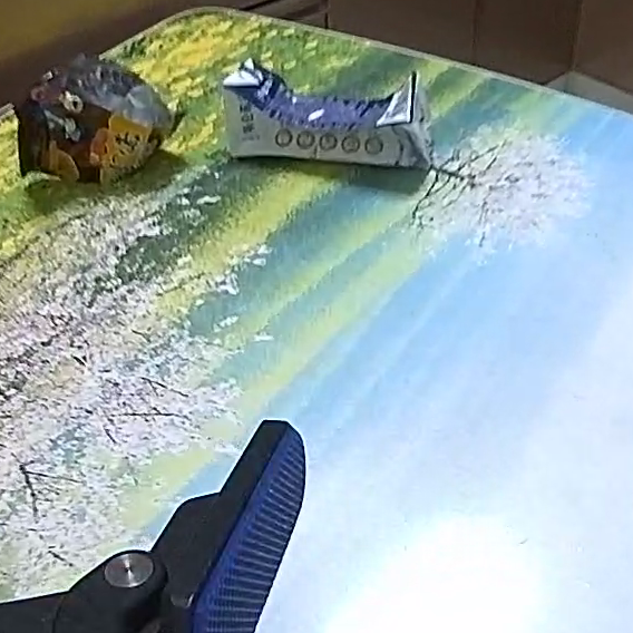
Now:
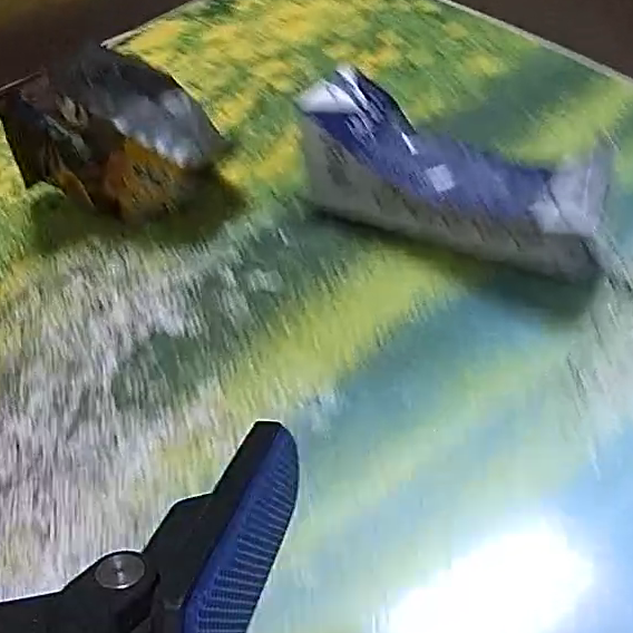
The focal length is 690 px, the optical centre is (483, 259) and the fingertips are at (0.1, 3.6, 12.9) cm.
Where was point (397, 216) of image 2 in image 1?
[290, 148]
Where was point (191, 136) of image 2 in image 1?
[154, 112]
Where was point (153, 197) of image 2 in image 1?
[126, 158]
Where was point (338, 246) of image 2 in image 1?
[253, 175]
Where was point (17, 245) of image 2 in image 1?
[21, 213]
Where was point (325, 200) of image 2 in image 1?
[240, 150]
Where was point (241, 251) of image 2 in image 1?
[189, 186]
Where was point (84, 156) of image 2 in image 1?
[74, 137]
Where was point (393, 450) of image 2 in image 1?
[307, 269]
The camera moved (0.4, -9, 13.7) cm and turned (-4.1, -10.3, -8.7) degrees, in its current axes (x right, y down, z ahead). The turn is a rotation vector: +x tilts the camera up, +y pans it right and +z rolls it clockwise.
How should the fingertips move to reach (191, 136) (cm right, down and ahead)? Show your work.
Same point in image 1: (154, 112)
Lens distortion: too large to triangulate
Depth ≈ 24.8 cm
Right of the camera ≈ -11.4 cm
Down from the camera ≈ -4.8 cm
Offset = (right, down, depth) − fingertips = (-11.4, -4.8, 24.8) − (0.1, 3.6, 12.9) = (-11.5, -8.4, 11.9) cm
Would closing now pinch that exact spot? no
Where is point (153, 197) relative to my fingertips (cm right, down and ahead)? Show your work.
Same point in image 1: (126, 158)
Lens distortion: too large to triangulate
Depth ≈ 26.4 cm
Right of the camera ≈ -13.8 cm
Down from the camera ≈ -2.6 cm
Offset = (right, down, depth) − fingertips = (-13.8, -2.6, 26.4) − (0.1, 3.6, 12.9) = (-13.9, -6.2, 13.5) cm
Would closing now pinch that exact spot? no
